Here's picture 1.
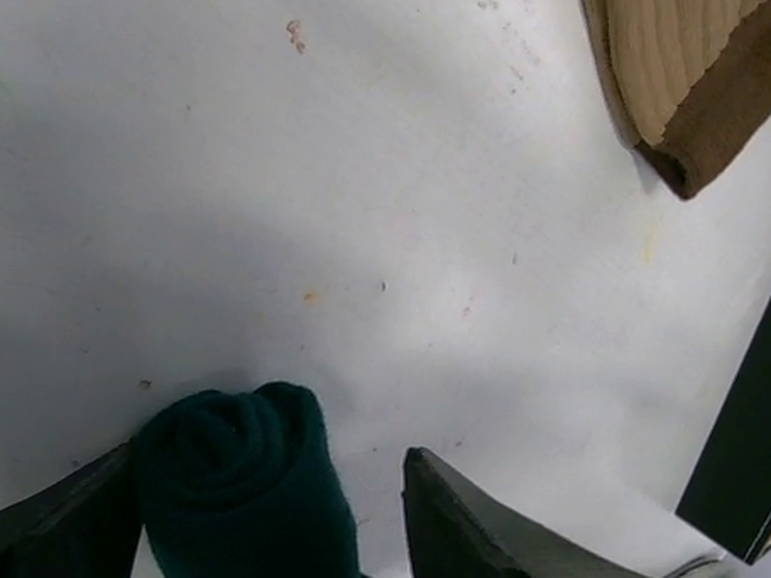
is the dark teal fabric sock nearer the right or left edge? left
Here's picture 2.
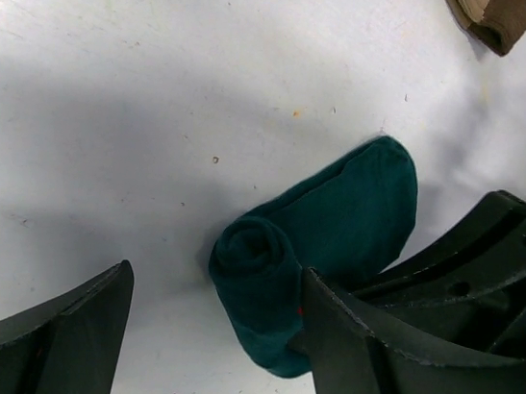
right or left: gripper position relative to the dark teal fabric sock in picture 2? left
